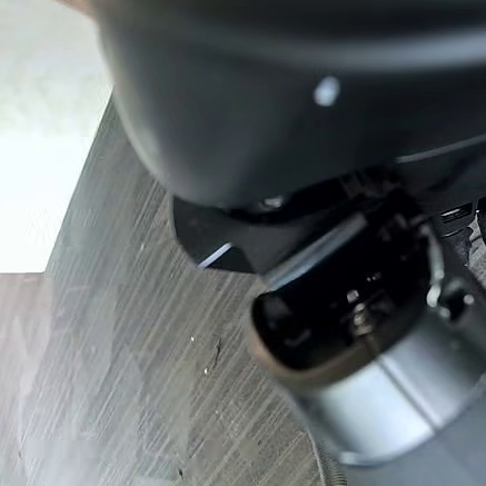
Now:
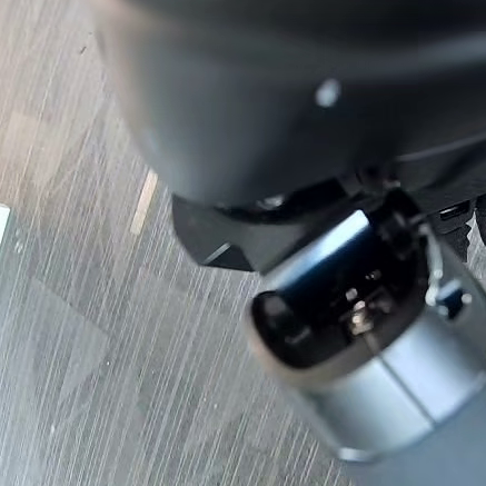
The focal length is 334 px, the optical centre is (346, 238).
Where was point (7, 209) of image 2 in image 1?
hidden
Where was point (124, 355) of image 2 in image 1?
hidden
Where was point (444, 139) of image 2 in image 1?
on the gripper
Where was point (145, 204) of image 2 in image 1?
hidden
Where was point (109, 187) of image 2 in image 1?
hidden
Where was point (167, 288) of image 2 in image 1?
hidden
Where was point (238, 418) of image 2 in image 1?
hidden
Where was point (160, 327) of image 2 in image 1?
hidden
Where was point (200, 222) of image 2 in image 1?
on the gripper
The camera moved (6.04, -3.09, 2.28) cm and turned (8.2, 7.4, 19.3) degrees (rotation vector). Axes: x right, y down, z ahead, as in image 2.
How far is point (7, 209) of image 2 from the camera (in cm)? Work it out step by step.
In image 1: hidden, so can't triangulate
Depth ~ 80.1 cm
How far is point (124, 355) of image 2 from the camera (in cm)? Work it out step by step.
In image 1: hidden, so can't triangulate
Depth ~ 71.0 cm
